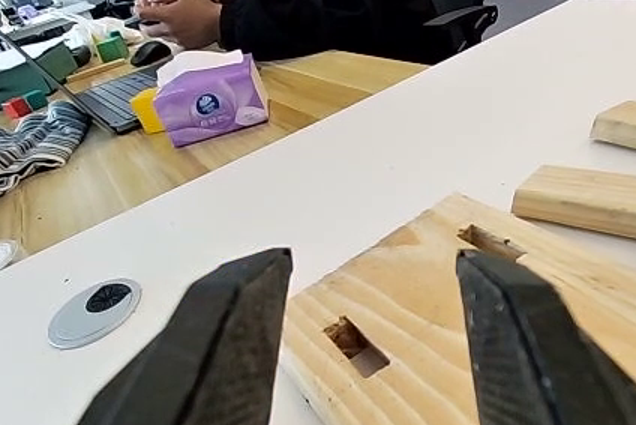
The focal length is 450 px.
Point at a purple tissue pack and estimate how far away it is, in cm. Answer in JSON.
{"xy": [203, 104], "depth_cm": 53.0}
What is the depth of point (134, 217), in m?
0.375
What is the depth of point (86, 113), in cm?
68.1
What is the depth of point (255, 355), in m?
0.077
